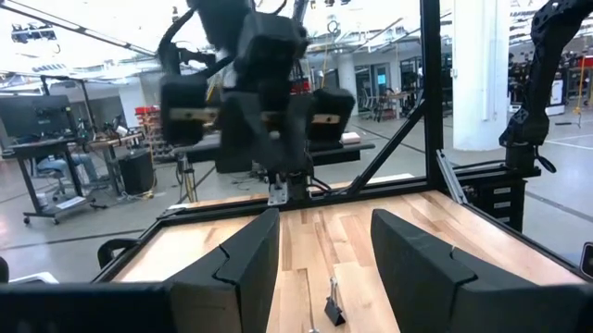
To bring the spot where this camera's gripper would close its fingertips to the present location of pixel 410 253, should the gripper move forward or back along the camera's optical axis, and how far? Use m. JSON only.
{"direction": "back", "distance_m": 0.034}

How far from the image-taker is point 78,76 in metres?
3.809

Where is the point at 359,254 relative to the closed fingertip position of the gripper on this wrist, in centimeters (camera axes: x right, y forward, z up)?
(7.9, 33.8, -10.9)

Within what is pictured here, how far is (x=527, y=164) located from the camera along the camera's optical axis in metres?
0.724

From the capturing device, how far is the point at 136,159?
3.402 metres

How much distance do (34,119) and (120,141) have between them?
31.91 inches

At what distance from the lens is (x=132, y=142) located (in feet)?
12.041

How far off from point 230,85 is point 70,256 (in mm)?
2646

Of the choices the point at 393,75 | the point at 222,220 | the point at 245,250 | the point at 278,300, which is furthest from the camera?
the point at 393,75

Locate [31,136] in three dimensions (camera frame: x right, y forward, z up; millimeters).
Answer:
(-2826, 3141, 349)

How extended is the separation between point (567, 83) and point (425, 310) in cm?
548.2

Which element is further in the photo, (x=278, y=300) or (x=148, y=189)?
(x=148, y=189)

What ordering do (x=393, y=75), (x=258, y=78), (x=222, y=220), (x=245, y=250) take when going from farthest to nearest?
(x=393, y=75), (x=222, y=220), (x=258, y=78), (x=245, y=250)

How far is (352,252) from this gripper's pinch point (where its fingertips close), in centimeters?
37.1

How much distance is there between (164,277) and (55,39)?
4.594 meters

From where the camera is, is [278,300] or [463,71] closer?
[278,300]

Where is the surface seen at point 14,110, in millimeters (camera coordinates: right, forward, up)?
(-2901, 3029, 601)

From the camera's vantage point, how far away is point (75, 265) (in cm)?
208.9

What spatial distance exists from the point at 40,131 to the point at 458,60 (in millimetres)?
4674

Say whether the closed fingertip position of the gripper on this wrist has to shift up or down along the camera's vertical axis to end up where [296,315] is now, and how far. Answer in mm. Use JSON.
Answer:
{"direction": "down", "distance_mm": 153}

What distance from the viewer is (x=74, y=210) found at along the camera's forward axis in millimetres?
3093

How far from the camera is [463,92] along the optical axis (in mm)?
3448

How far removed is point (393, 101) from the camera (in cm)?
421.1

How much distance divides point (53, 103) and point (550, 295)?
168.54 inches

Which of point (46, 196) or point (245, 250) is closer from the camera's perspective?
point (245, 250)

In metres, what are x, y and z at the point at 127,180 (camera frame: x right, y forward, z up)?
(-1.953, 3.394, -0.130)

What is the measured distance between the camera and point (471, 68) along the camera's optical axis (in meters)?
3.340
